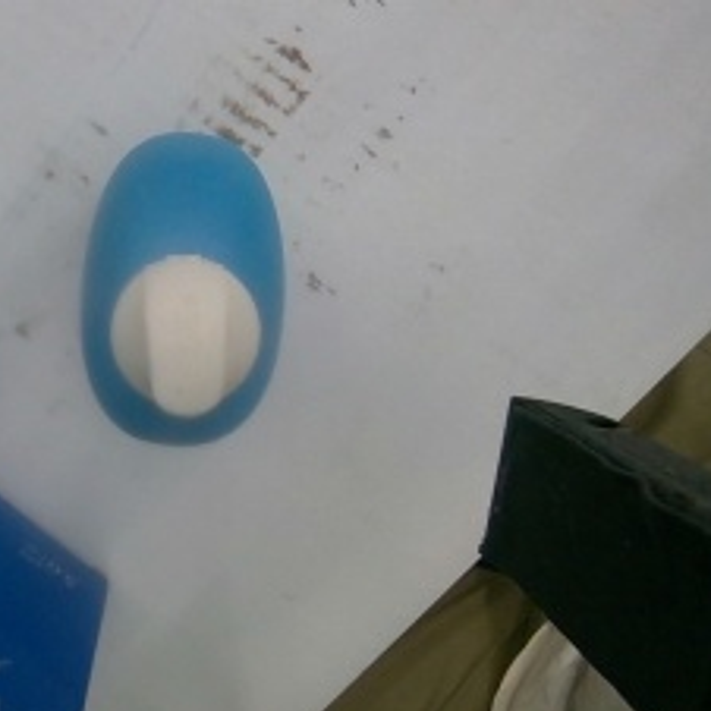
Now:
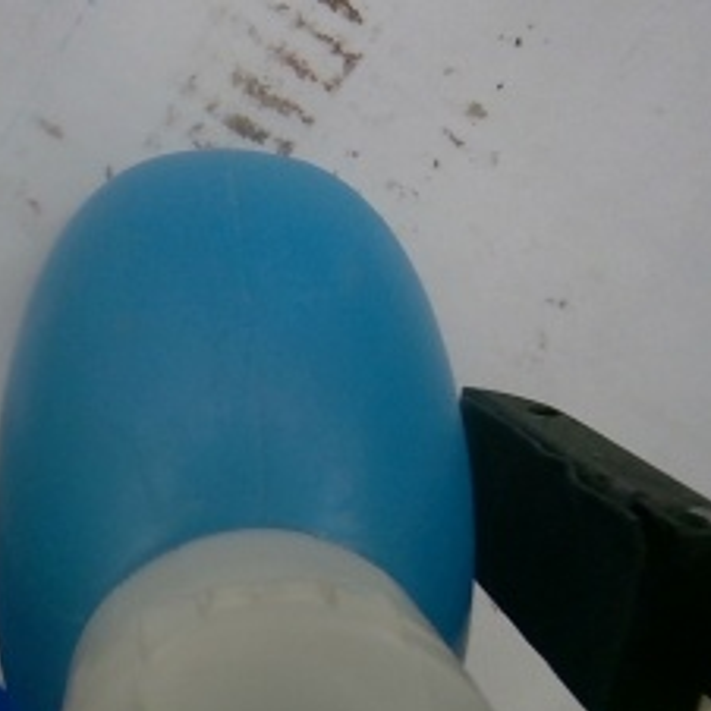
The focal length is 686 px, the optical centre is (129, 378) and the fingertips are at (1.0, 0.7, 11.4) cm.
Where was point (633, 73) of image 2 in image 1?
[490, 115]
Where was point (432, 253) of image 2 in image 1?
[352, 228]
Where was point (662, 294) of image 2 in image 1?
[509, 265]
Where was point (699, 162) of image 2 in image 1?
[533, 176]
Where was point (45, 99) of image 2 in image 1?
[97, 108]
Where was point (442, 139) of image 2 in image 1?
[361, 151]
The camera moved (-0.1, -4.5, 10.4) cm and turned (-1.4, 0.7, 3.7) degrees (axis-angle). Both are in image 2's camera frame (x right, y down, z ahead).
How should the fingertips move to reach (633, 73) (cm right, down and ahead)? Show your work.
In image 1: (490, 115)
Lens distortion: small
Without the rotation = (490, 115) rotated by (1.4, -0.7, -3.7) degrees = (465, 75)
Shift in x = 465 - 633 = -168 px
Pixels from centre = 465 - 129 = 336 px
Depth = (focal length * move right - pixels from centre * move ahead) / shift = (686 * (-0.1) - 336 * 10.4) / (-168) = (-68.6 - 3494.4) / (-168) = -3563 / (-168) = 21.2 cm
Right of the camera ~ 15.8 cm
Down from the camera ~ -9.5 cm
From the fingertips = (right, down, depth) - fingertips = (15.8, -9.5, 21.2) - (1.0, 0.7, 11.4) = (14.8, -10.2, 9.8) cm
Would closing now pinch that exact spot? no
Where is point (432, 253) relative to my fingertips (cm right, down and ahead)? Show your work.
In image 1: (352, 228)
Lens distortion: small
Without the rotation = (352, 228) rotated by (1.4, -0.7, -3.7) degrees = (333, 197)
Shift in x = 333 - 432 = -99 px
Pixels from centre = 333 - 129 = 204 px
Depth = (focal length * move right - pixels from centre * move ahead) / shift = (686 * (-0.1) - 204 * 10.4) / (-99) = (-68.6 - 2121.6) / (-99) = -2190.2 / (-99) = 22.1 cm
Right of the camera = (x - centre x) * depth / focal length = (432 - 129) * 22.1 / 686 = 9.8 cm
Down from the camera = (y - centre y) * depth / focal length = (253 - 378) * 22.1 / 686 = -4.0 cm
From the fingertips = (right, down, depth) - fingertips = (9.8, -4.0, 22.1) - (1.0, 0.7, 11.4) = (8.8, -4.7, 10.7) cm
Would closing now pinch that exact spot? no
